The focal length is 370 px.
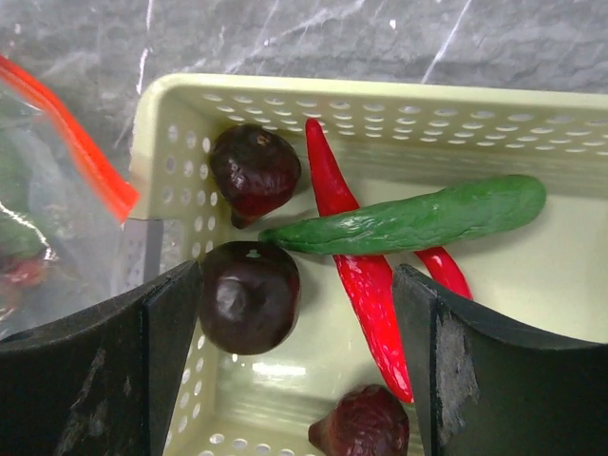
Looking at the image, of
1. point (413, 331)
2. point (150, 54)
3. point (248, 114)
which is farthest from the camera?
point (150, 54)

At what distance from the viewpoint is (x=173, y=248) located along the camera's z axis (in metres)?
0.19

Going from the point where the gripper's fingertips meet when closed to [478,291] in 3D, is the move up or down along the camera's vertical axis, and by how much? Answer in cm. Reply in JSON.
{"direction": "down", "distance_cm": 2.2}

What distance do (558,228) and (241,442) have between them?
0.23m

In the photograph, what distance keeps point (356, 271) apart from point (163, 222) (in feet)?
0.34

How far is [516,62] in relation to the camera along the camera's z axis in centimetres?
21.5

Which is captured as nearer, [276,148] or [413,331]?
[413,331]

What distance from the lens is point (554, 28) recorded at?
21.1cm

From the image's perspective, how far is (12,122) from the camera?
0.870 feet

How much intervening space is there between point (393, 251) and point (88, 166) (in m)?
0.15

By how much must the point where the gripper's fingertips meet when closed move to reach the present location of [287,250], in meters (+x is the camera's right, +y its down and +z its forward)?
(-0.012, -0.001, 0.086)

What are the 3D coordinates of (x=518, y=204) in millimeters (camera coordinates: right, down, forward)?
(105, -10, 188)

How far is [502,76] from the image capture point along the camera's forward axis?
21.6 centimetres

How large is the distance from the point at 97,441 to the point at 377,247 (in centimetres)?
14.4

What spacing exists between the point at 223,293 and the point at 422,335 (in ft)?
0.36

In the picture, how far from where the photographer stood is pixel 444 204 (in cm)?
18.7

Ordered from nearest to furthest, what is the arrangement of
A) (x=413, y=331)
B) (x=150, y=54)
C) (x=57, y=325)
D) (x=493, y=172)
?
1. (x=57, y=325)
2. (x=413, y=331)
3. (x=493, y=172)
4. (x=150, y=54)

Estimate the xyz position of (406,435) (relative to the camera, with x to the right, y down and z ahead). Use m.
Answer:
(0.051, 0.113, 0.199)

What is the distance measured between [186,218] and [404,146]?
5.12 inches

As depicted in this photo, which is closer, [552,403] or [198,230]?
[552,403]

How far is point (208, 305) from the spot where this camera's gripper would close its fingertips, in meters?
0.07

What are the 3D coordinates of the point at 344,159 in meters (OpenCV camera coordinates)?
(0.020, -0.040, 0.228)

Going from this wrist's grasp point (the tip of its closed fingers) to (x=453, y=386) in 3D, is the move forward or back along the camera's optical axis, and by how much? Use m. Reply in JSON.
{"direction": "back", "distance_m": 0.065}

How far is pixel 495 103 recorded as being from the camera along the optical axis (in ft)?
0.46

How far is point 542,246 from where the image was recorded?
213mm

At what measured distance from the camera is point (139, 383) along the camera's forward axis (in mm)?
91

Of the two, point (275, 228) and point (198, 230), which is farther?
point (275, 228)
